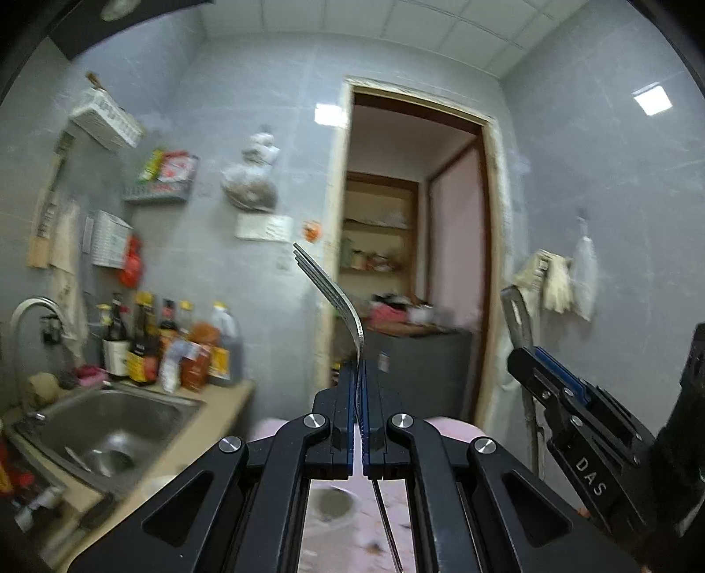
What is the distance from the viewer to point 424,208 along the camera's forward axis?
2.180 metres

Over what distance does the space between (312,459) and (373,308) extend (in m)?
2.011

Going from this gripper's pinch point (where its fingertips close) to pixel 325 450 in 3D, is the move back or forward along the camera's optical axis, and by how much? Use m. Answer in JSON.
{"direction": "back", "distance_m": 0.059}

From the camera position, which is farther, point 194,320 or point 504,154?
point 504,154

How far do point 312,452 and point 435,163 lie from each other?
2.325 m

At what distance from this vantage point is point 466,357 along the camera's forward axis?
1.393 metres

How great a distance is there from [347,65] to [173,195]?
919mm

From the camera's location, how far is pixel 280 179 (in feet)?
2.763

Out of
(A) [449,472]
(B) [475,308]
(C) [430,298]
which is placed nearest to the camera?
(A) [449,472]

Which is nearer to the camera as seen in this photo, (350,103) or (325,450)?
(325,450)

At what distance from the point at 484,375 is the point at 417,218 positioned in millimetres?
1544

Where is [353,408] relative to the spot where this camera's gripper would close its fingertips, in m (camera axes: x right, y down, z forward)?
(0.000, 0.004, -0.041)

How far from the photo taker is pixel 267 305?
84.0cm

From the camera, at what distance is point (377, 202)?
7.535ft

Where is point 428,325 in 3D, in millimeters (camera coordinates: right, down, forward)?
(420, 159, 1469)

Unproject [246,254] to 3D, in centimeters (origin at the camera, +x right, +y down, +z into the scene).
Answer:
(-35.0, -14.0, 82.5)

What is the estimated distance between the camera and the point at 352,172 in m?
2.115

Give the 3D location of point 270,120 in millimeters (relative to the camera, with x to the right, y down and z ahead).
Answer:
(-313, -667, 828)

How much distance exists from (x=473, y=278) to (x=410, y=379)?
690 mm

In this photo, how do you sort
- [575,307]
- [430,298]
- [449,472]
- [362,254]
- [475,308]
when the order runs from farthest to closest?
1. [362,254]
2. [430,298]
3. [475,308]
4. [575,307]
5. [449,472]

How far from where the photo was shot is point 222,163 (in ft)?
2.627

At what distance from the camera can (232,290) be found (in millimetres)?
817

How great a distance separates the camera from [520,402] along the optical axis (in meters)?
0.942

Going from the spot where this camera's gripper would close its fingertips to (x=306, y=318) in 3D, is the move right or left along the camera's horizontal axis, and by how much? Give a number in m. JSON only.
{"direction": "left", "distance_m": 0.153}

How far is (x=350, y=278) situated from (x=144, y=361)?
179.9 cm

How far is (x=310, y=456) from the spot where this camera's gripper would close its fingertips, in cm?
6.4

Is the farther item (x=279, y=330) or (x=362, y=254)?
(x=362, y=254)
